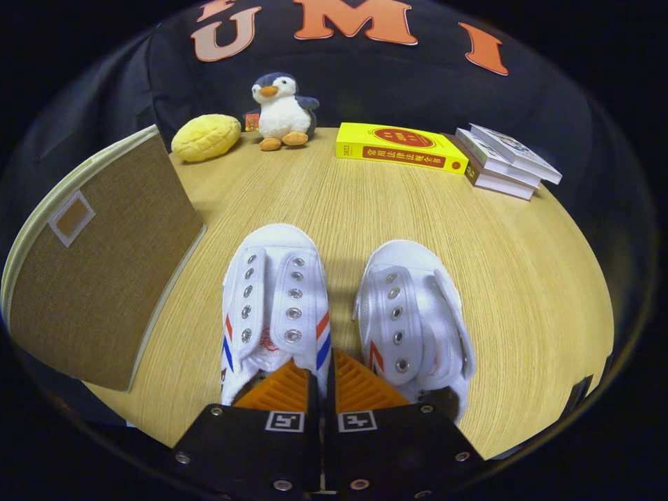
foreground pick, the yellow plush located at (206, 137) vs pixel (178, 371) ... pixel (178, 371)
camera range to the penguin toy located at (283, 111) ... 15 inches
pixel (321, 171) range from camera ... 14 inches
